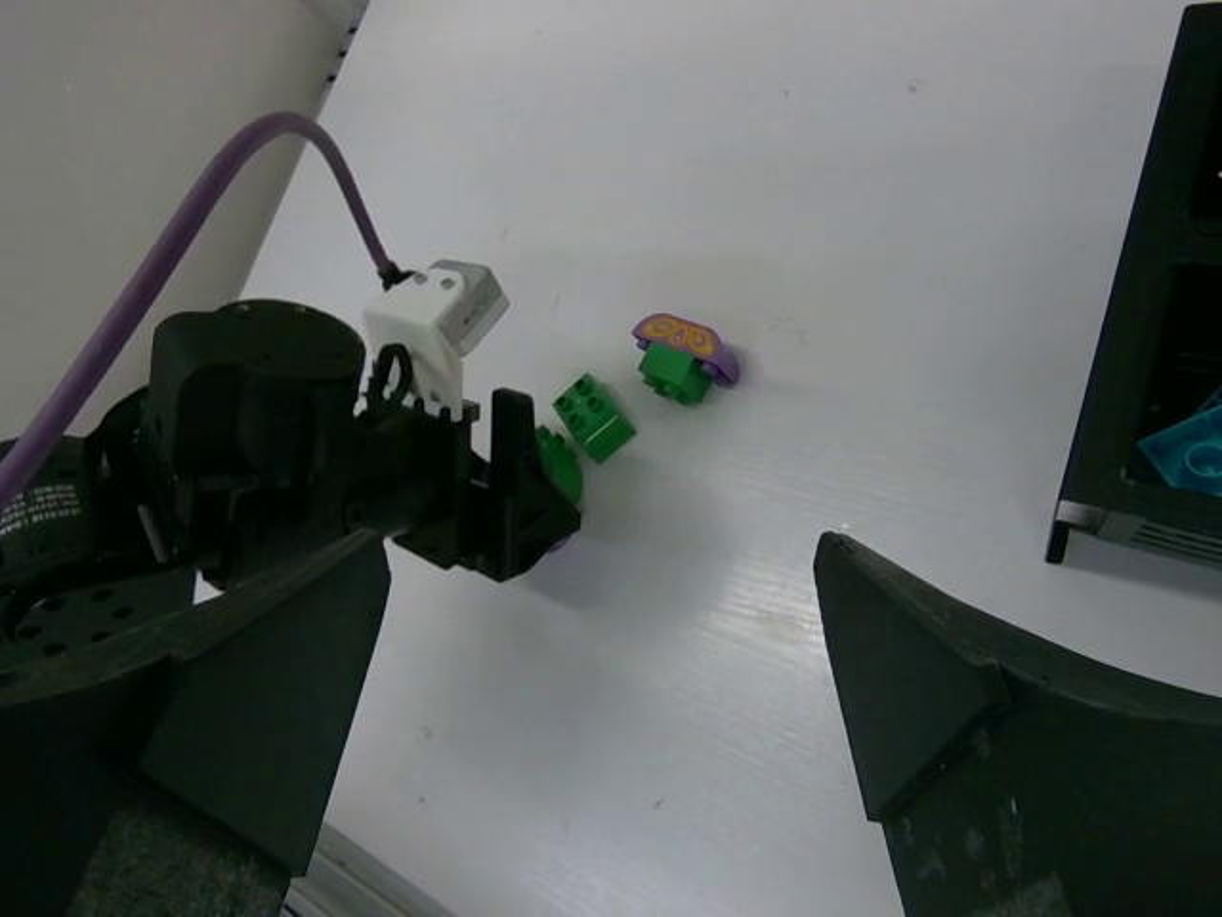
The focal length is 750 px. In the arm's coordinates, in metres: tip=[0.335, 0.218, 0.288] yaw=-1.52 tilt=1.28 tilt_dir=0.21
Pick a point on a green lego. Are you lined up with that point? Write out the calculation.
Green lego: at (587, 409)
Spot straight below the gripper: (868, 664)
Offset right in the picture ~ -0.146 m
Offset up in the picture ~ 0.157 m
Picture right, in the arm's axes = (cos(yaw), sin(yaw)) = (cos(-1.52), sin(-1.52)) = (0.051, -0.999)
Picture up, in the arm's axes = (-sin(yaw), cos(yaw)) = (0.999, 0.051)
Move = offset right * picture right + offset up * picture up = -0.146 * (0.051, -0.999) + 0.157 * (0.999, 0.051) = (0.149, 0.154) m
New position = tip + move = (0.335, 0.218) + (0.149, 0.154) = (0.484, 0.372) m
Distance to move = sqrt(0.149**2 + 0.154**2) = 0.214 m
Lined up (within 0.02 m)? 0.214 >= 0.02, so no
